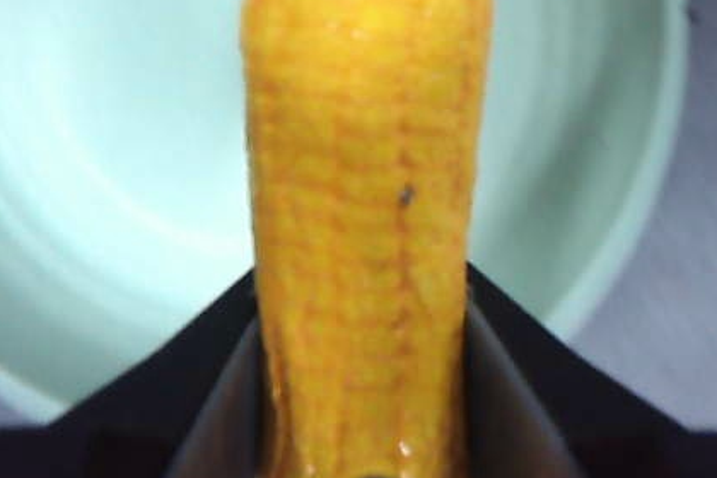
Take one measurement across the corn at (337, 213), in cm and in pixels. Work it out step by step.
True span: about 2.8 cm
Opposite edges: (254, 213), (470, 213)
Span in the image = 470 - 254 = 216 px
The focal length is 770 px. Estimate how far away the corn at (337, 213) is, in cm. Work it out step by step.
Depth = focal length * true span / span in the image = 770 * 2.8 / 216 = 10.0 cm
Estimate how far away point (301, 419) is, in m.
0.10
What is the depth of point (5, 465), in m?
0.06
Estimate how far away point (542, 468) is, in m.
0.08
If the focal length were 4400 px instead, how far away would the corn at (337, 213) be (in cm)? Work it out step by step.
Depth = focal length * true span / span in the image = 4400 * 2.8 / 216 = 57.0 cm
